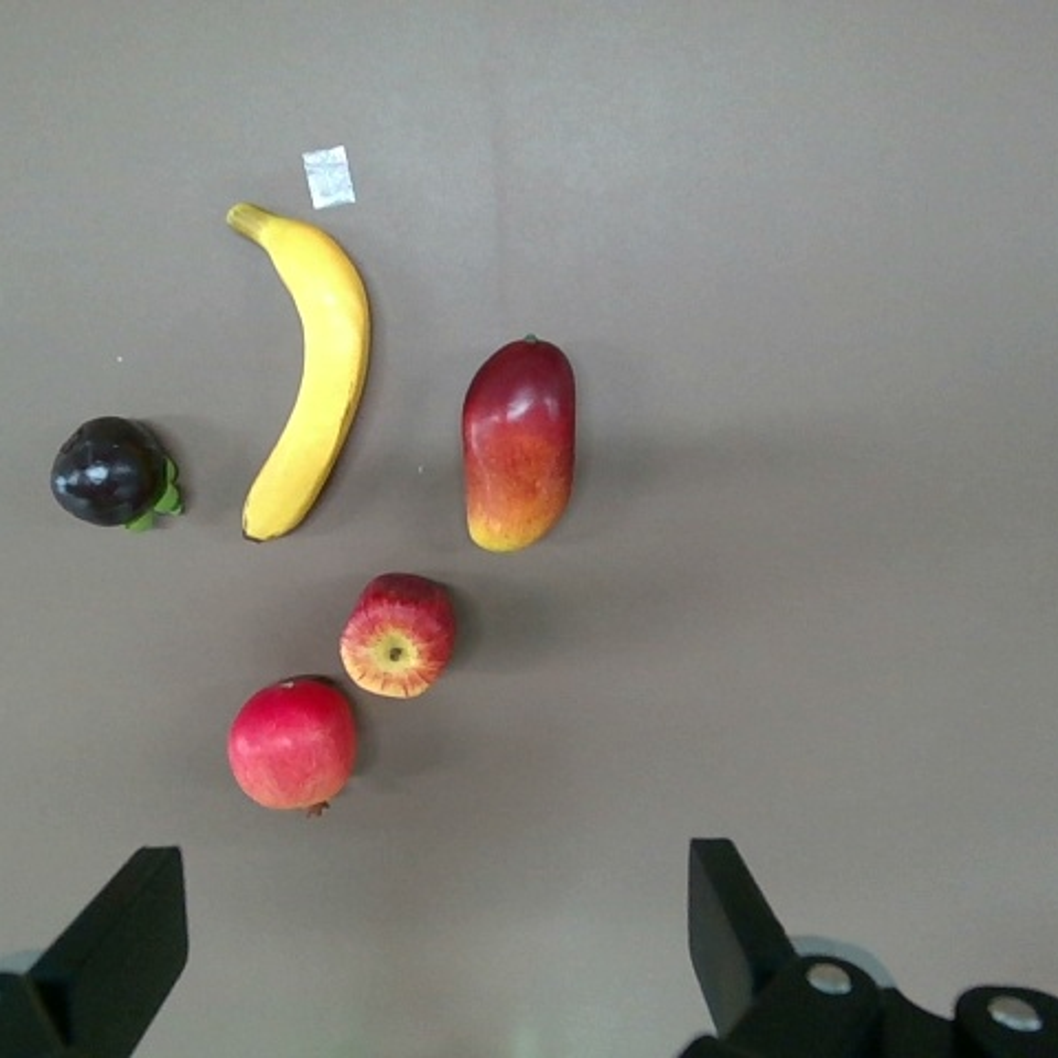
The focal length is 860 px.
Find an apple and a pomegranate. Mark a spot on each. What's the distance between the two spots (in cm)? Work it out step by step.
Apple: pixel (397, 638), depth ≈ 49.2 cm
Pomegranate: pixel (292, 748), depth ≈ 50.9 cm
Difference in the image plane ≈ 9.4 cm
Depth difference = 50.9 - 49.2 = 1.7 cm
Distance = √(difference in the image plane² + depth difference²) = √(9.4² + 1.7²) = 9.6 cm
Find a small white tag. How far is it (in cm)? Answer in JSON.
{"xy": [329, 177], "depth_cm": 47.4}
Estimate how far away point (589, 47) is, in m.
0.453
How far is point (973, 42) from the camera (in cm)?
44.8
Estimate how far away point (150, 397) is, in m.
0.513
